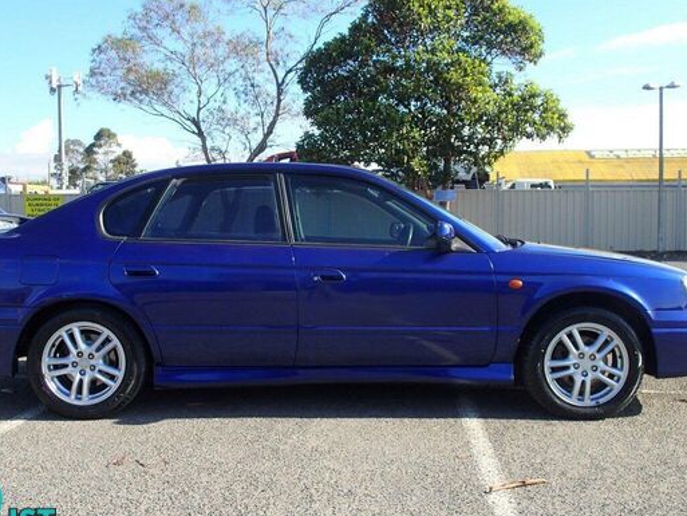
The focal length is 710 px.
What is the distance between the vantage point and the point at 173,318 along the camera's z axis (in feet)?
14.4

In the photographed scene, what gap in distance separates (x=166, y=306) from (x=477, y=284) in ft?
6.30

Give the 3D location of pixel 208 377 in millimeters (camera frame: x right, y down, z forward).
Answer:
(-851, 750, 4447)

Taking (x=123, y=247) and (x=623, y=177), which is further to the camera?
(x=623, y=177)

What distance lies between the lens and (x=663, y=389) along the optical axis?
17.4ft

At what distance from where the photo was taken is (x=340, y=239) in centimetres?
451

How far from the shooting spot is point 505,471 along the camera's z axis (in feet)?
12.1

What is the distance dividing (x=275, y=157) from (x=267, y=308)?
10.8m

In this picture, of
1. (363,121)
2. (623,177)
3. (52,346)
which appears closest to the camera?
(52,346)

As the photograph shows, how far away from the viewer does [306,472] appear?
3.65m

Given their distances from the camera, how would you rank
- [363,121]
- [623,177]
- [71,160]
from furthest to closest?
[71,160] → [623,177] → [363,121]

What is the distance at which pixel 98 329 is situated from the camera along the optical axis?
14.4ft

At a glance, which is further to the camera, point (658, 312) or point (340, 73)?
point (340, 73)

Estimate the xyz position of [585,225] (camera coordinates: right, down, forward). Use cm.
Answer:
(637, -85, 1902)

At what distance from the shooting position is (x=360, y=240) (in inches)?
177

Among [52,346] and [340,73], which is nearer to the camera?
[52,346]

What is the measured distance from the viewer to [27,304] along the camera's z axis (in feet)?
14.3

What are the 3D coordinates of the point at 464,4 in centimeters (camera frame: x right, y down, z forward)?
(294, -620, 1760)

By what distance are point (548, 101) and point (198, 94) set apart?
1357 cm

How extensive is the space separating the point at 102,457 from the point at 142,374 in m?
0.71

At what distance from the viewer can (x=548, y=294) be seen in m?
4.41

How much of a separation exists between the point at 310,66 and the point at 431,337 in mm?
15025

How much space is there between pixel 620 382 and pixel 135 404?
124 inches
